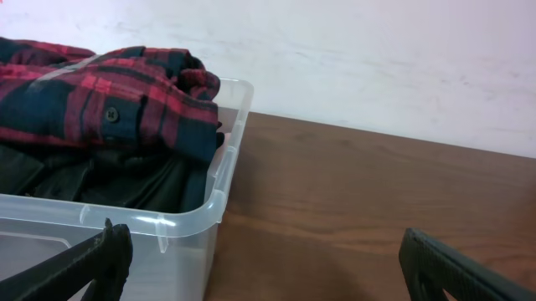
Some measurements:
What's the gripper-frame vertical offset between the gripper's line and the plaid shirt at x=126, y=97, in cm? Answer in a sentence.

Viewed through the wrist-mounted camera, the plaid shirt is displaced vertically from the gripper's boresight by 2.4 cm up.

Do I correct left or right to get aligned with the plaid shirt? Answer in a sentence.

To line up with the plaid shirt, the gripper must shift left.

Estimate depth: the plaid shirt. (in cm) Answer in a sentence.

The distance between the lens and the plaid shirt is 19.8 cm.

